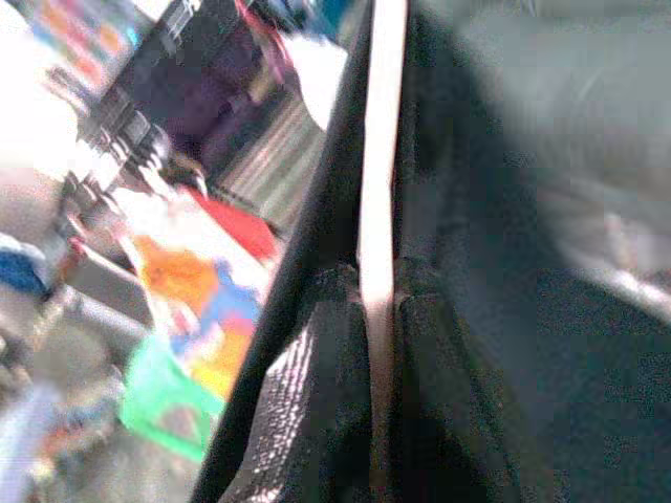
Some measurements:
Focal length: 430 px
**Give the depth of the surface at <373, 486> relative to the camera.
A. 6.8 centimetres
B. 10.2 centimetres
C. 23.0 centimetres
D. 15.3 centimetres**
A

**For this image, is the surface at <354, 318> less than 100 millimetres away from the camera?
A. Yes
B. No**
A

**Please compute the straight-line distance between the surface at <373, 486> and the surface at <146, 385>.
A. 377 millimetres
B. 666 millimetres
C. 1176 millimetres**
C

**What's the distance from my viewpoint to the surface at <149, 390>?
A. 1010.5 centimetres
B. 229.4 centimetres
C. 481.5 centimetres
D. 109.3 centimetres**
D

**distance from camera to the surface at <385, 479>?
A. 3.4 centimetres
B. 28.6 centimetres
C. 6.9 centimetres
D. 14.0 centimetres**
C

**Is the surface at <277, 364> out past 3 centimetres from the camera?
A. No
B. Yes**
B

